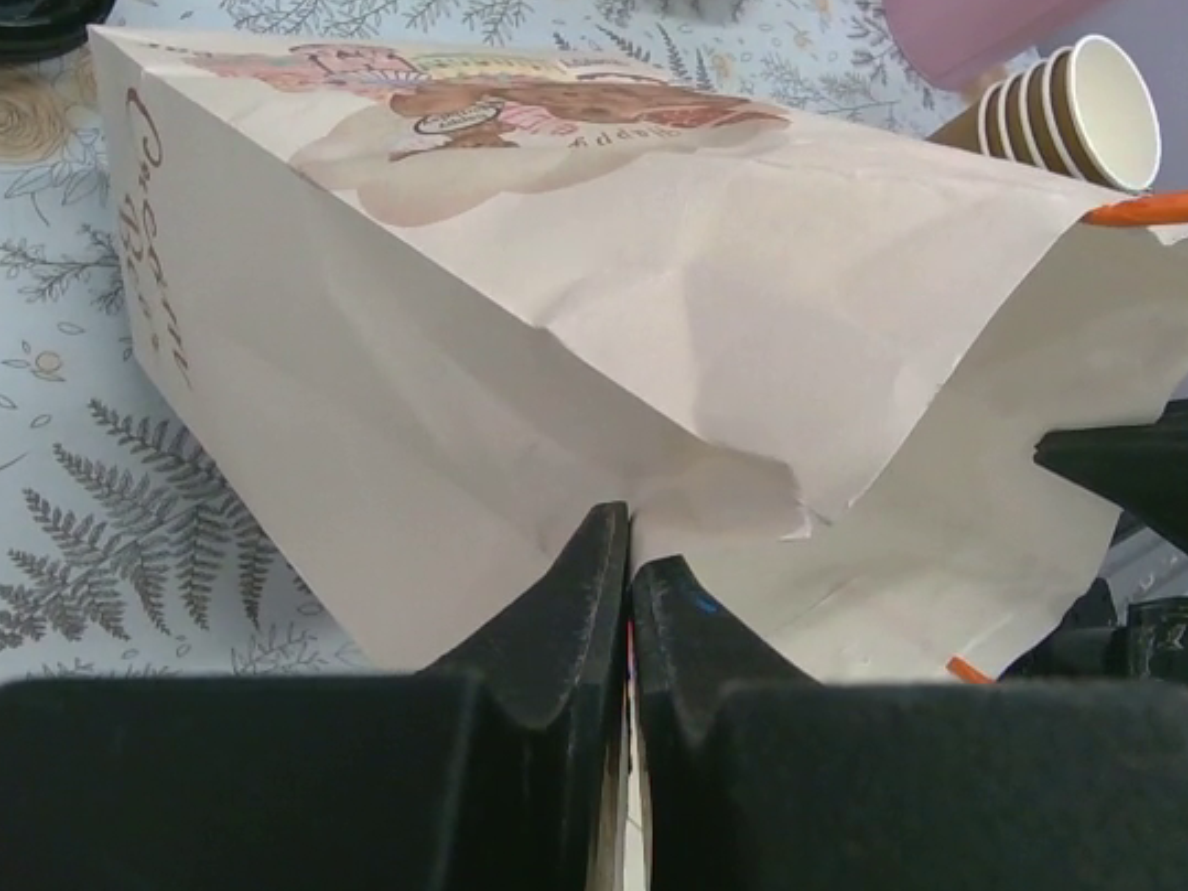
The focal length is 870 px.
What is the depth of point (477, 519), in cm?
17.2
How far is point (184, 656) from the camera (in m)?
0.312
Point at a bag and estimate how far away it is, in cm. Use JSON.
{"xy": [609, 309], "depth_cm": 14.1}
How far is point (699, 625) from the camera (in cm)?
9.2
